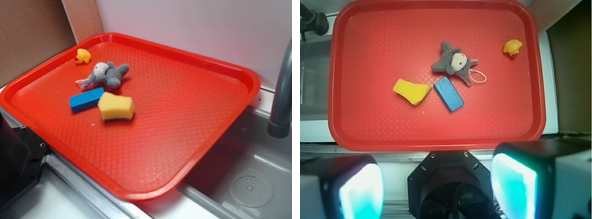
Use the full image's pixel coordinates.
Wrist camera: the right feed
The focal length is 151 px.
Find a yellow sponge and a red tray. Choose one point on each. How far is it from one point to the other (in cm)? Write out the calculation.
Yellow sponge: at (412, 91), depth ≈ 25.6 cm
Red tray: at (382, 127), depth ≈ 28.1 cm
Difference in the image plane ≈ 9.0 cm
Depth difference = 28.1 - 25.6 = 2.5 cm
Distance = sqrt(difference in the image plane^2 + depth difference^2) = sqrt(9.0^2 + 2.5^2) = 9.3 cm
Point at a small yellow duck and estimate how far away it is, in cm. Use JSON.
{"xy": [512, 47], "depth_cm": 27.2}
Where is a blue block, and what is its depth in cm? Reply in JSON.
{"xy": [448, 94], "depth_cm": 27.1}
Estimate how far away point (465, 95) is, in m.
0.287
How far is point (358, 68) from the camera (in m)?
0.284
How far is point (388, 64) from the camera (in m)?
0.285
